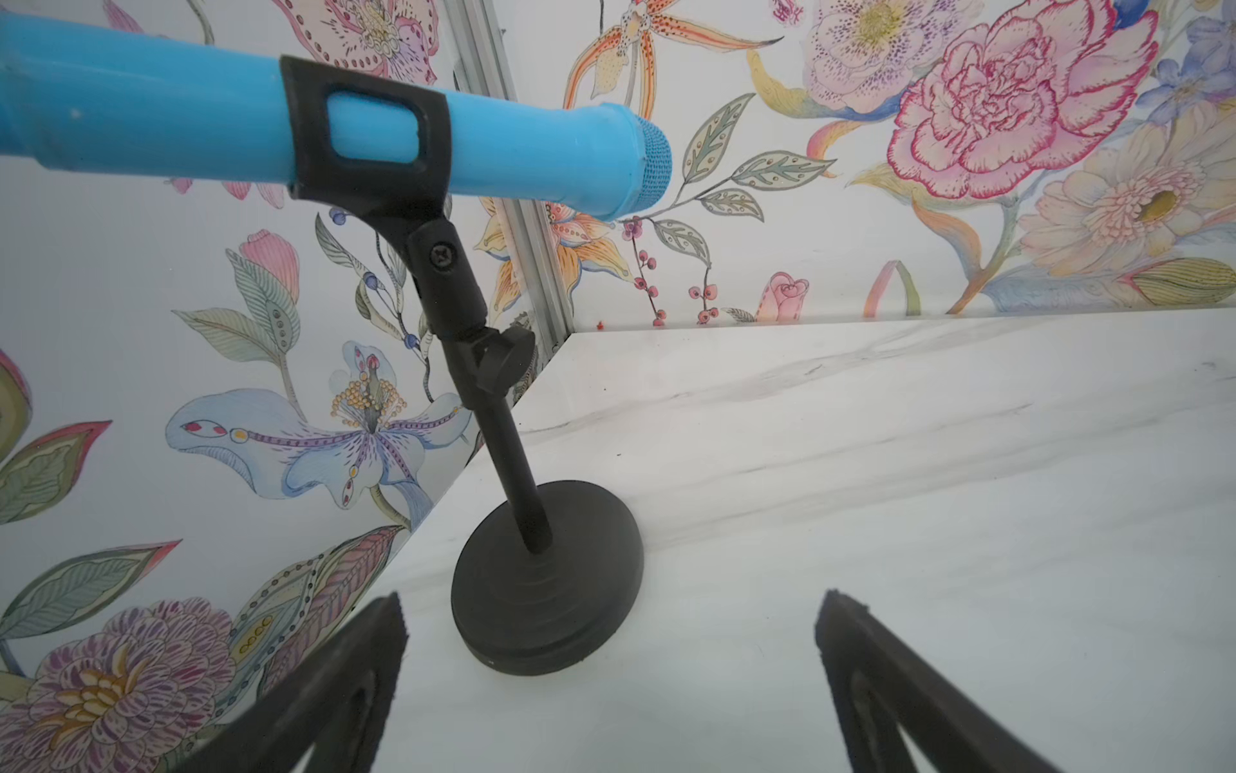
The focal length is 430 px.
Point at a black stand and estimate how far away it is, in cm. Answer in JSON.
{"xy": [551, 559], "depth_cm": 24.3}
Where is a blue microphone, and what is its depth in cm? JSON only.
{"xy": [118, 103], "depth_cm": 10.4}
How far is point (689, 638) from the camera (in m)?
0.211
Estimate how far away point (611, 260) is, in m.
0.525
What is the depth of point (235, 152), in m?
0.119
